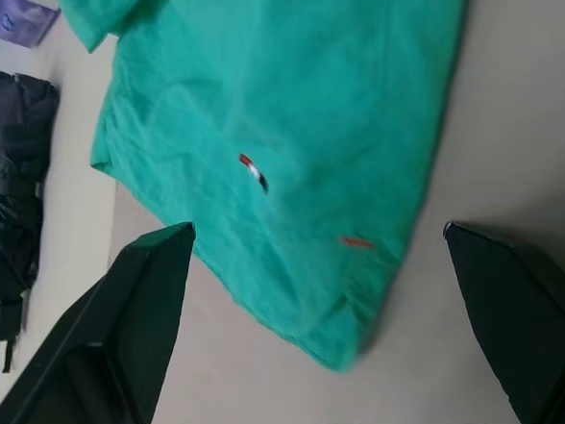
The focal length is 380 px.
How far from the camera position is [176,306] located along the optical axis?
0.291ft

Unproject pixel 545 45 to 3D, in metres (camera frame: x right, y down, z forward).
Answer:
(0.060, -0.038, 0.085)

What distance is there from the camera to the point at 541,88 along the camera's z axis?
86 millimetres

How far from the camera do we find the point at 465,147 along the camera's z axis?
96 mm

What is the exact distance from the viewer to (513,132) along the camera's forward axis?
8.9 cm

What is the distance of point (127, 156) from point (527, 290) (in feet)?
0.706

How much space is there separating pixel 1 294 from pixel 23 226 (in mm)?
81

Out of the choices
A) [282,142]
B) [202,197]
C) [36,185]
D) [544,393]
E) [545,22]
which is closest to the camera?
[544,393]

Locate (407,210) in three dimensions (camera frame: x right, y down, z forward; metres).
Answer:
(0.035, -0.001, 0.106)

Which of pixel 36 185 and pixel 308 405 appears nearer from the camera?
pixel 308 405

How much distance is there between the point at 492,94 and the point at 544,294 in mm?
51

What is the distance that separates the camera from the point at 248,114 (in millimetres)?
116

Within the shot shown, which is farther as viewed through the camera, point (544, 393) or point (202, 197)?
point (202, 197)

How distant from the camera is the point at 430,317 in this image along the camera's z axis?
99 millimetres

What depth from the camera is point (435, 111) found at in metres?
0.100

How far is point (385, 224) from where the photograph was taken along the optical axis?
109mm

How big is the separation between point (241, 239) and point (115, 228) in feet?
0.478

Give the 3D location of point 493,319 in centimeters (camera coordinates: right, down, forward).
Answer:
(4.5, 2.3, 7.9)

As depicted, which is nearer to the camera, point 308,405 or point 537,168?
point 537,168

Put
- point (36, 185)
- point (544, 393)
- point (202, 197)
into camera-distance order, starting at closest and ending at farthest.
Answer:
point (544, 393)
point (202, 197)
point (36, 185)

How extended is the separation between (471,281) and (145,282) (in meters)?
0.071

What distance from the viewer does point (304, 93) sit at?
10.7 cm
